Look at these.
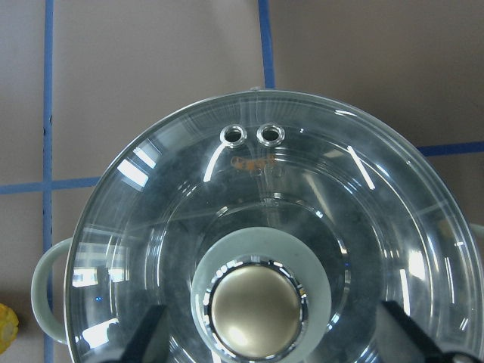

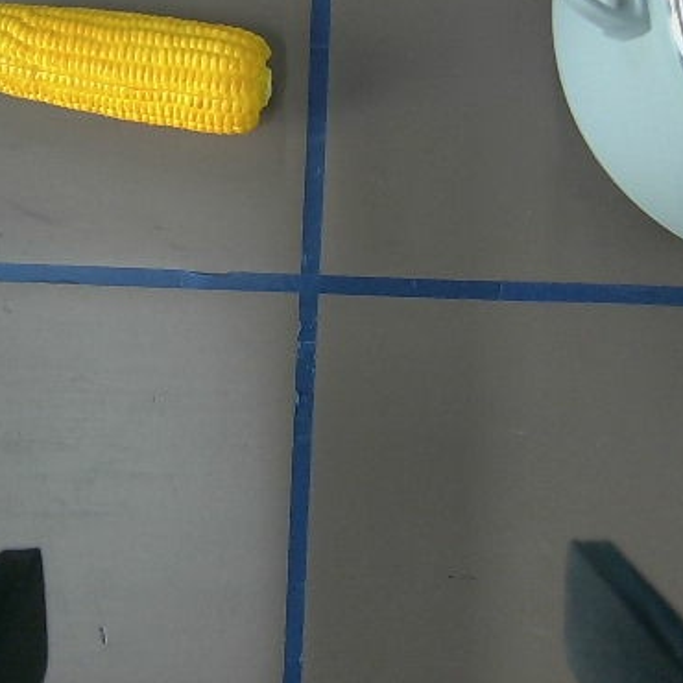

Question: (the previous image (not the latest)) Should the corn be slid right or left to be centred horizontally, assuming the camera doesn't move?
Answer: right

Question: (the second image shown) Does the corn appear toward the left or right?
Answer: left

